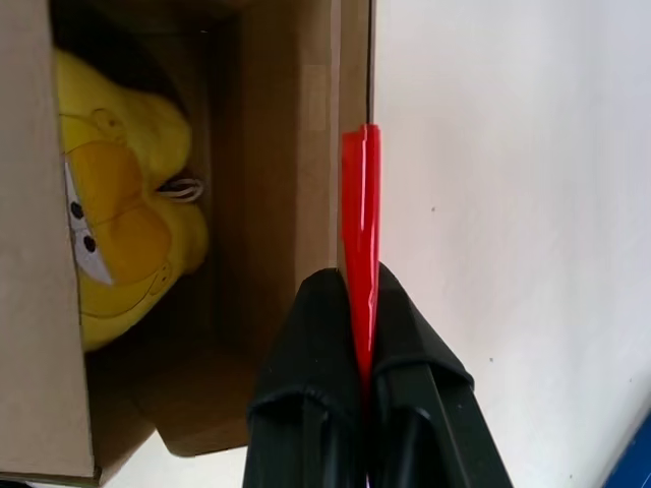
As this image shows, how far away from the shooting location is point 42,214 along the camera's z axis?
0.257 feet

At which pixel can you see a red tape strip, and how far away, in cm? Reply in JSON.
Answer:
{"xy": [360, 223], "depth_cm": 6.6}

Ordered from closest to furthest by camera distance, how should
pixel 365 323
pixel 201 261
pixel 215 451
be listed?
pixel 365 323, pixel 215 451, pixel 201 261

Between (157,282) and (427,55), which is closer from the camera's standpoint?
(157,282)

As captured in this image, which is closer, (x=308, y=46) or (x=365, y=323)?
(x=365, y=323)

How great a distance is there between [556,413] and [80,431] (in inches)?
8.61

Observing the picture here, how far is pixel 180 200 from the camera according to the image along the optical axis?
0.163 m

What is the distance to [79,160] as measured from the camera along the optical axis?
103 mm

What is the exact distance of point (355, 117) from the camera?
99mm

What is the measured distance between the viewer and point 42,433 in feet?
0.275

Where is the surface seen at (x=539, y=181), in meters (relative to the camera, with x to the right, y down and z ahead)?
(0.107, -0.028, 0.193)

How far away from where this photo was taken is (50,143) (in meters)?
0.077

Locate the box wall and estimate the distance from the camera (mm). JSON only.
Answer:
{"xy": [352, 113], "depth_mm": 101}

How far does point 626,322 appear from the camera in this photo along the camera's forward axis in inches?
7.83

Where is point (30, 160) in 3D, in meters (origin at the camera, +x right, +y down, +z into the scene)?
(-0.055, -0.015, 0.077)

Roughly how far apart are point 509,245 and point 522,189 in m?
0.028

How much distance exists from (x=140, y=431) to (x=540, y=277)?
0.610 ft

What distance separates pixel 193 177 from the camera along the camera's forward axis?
0.582 ft

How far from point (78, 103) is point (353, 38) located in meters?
0.072
